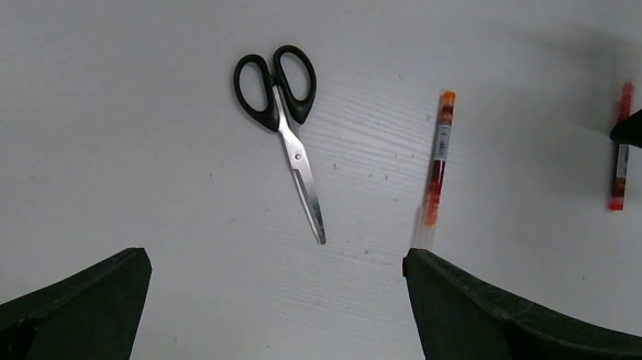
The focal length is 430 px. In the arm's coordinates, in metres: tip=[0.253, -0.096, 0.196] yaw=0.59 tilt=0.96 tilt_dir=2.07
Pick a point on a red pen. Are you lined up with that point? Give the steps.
Red pen: at (616, 203)
Going straight down, the gripper lands at: (255, 246)
Error right in the image ≈ 0.314 m
Error up in the image ≈ 0.034 m
Image right, in the arm's axes = (cos(yaw), sin(yaw)) = (cos(0.59), sin(0.59)) = (0.831, 0.556)
Image up, in the arm's axes = (-sin(yaw), cos(yaw)) = (-0.556, 0.831)
Move = error right × image right + error up × image up = 0.314 × (0.831, 0.556) + 0.034 × (-0.556, 0.831) = (0.242, 0.203) m
Target = tip + move = (0.253, -0.096) + (0.242, 0.203) = (0.495, 0.107) m
Distance to move = √(0.242² + 0.203²) = 0.316 m
Lined up (within 0.02 m)? 0.316 ≥ 0.02, so no
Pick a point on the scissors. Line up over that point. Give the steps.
Scissors: at (281, 99)
Going straight down, the gripper lands at: (255, 246)
Error right in the image ≈ 0.021 m
Error up in the image ≈ 0.114 m
Image right, in the arm's axes = (cos(yaw), sin(yaw)) = (cos(0.59), sin(0.59)) = (0.831, 0.556)
Image up, in the arm's axes = (-sin(yaw), cos(yaw)) = (-0.556, 0.831)
Move = error right × image right + error up × image up = 0.021 × (0.831, 0.556) + 0.114 × (-0.556, 0.831) = (-0.046, 0.106) m
Target = tip + move = (0.253, -0.096) + (-0.046, 0.106) = (0.207, 0.010) m
Distance to move = √((-0.046)² + 0.106²) = 0.116 m
Lined up before the move (within 0.02 m)? 0.116 ≥ 0.02, so no
